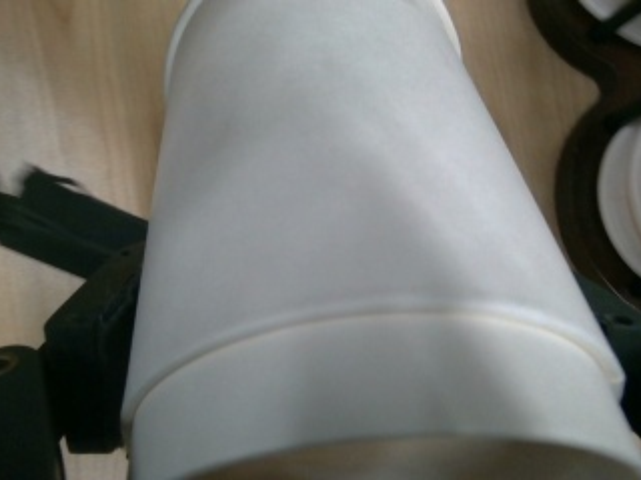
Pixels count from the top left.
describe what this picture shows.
a close-up of a white paper cup lying between dark gripper parts over a light wood surface, with a dark brown curved object holding round white pieces on the right.

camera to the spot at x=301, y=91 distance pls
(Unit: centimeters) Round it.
7 centimetres

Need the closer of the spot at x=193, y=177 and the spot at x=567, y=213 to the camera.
the spot at x=193, y=177

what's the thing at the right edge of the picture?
it's a dark brown curvy-edged object with round white parts set in it.

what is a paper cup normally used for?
holding drinks

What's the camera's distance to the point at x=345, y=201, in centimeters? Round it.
6 centimetres

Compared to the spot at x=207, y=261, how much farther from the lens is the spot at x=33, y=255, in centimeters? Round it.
4 centimetres

